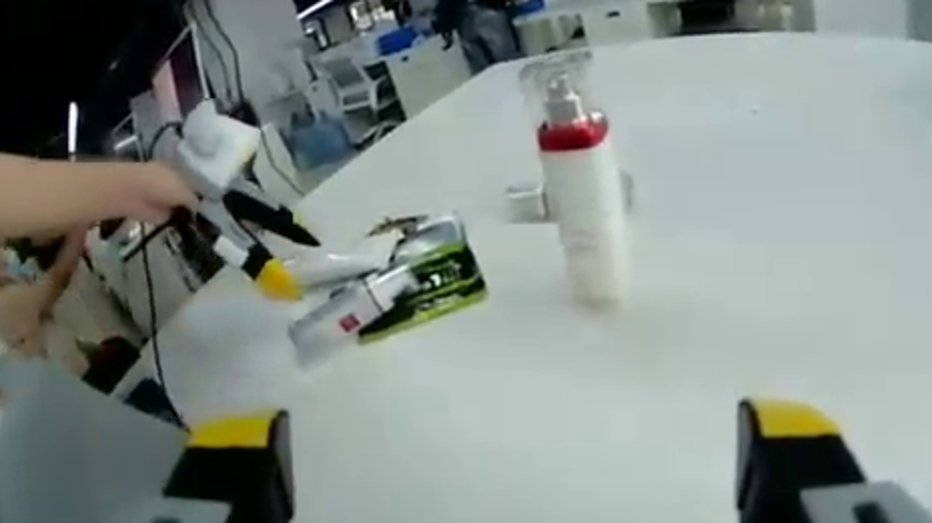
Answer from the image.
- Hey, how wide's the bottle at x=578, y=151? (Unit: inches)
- 1.7 in.
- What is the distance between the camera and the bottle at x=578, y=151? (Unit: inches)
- 8.9 in.
